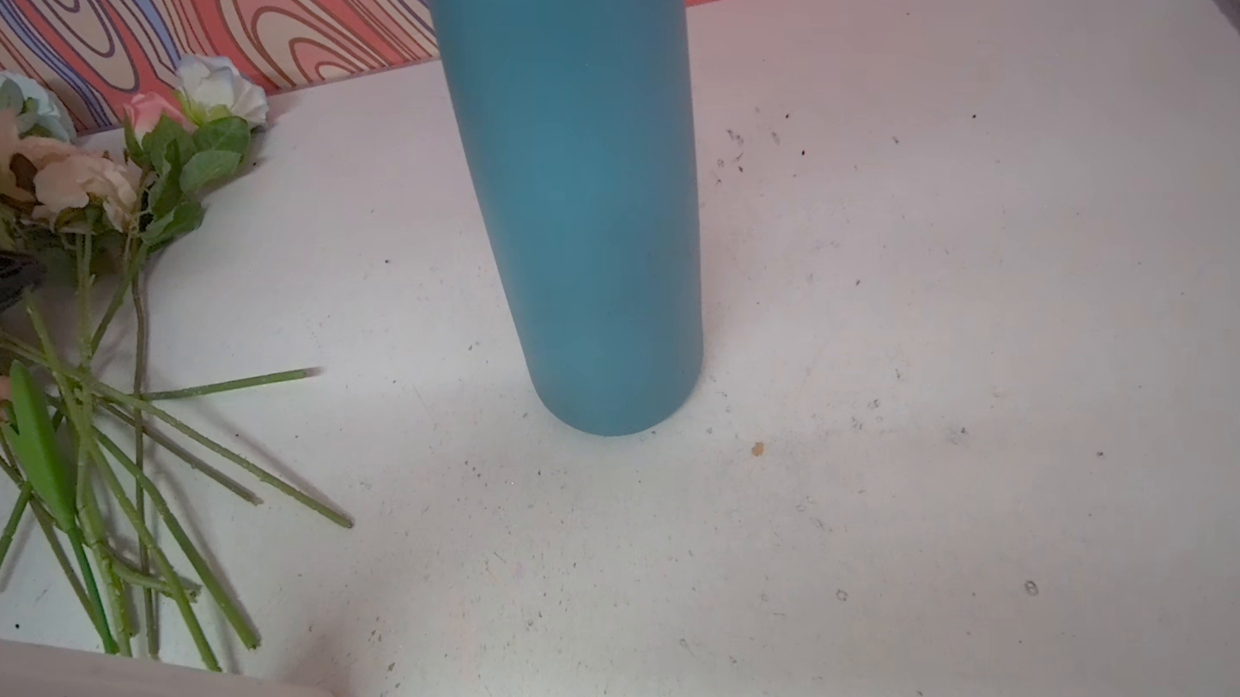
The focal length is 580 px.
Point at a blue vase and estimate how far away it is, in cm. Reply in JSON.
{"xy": [572, 184], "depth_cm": 18.8}
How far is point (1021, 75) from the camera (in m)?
0.380
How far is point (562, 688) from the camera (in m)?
0.279
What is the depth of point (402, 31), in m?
0.547
